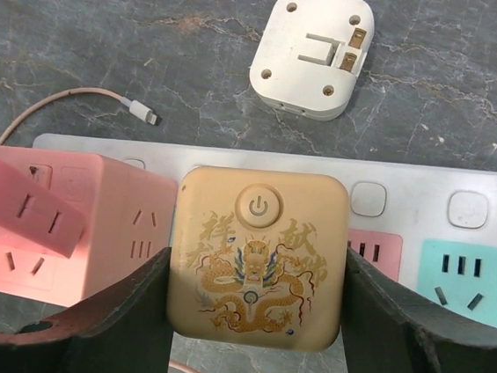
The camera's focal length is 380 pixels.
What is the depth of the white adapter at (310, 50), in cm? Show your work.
Physical span ≈ 5.8 cm
Endpoints: (263, 33), (360, 70)
Span in the image = sqrt((360 - 263)^2 + (70 - 33)^2) = 104 px
Distance from the camera = focal length * physical span / span in the image = 380 * 5.8 / 104 = 21.2 cm
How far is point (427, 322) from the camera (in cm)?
7.7
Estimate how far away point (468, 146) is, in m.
0.193
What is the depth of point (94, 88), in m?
0.254
